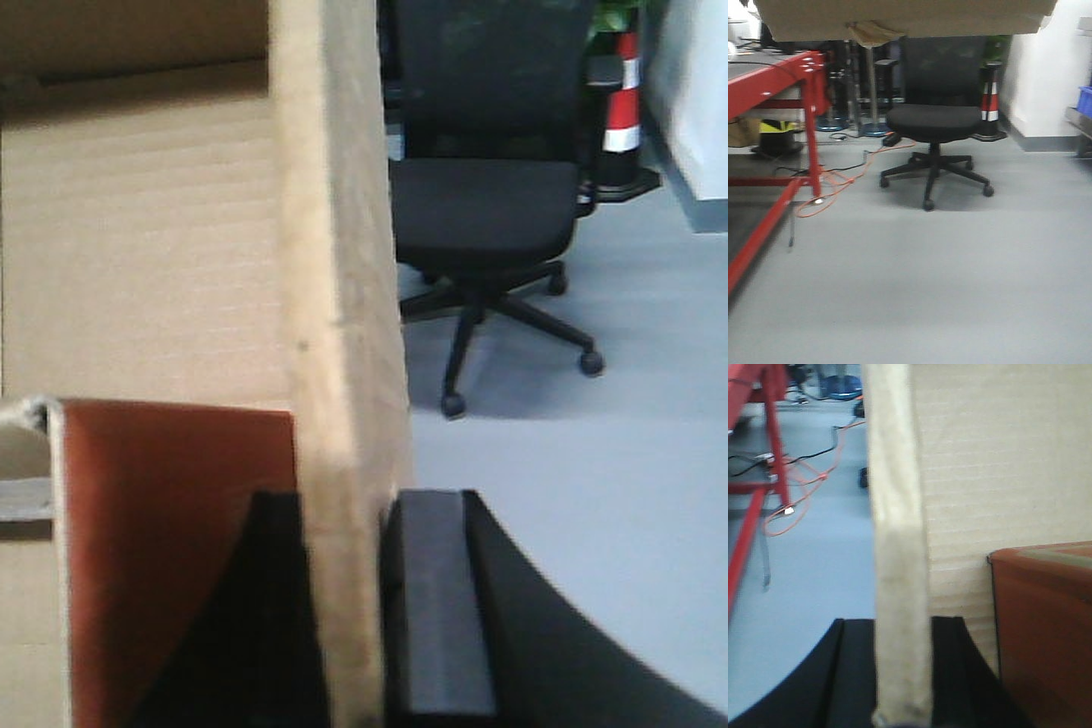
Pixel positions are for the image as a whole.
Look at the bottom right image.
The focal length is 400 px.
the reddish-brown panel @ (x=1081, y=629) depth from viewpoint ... 19.0 cm
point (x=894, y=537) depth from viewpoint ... 8.2 cm
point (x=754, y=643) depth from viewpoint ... 110.3 cm
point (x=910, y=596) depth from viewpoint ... 8.3 cm
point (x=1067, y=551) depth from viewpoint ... 22.6 cm
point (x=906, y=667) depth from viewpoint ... 7.9 cm
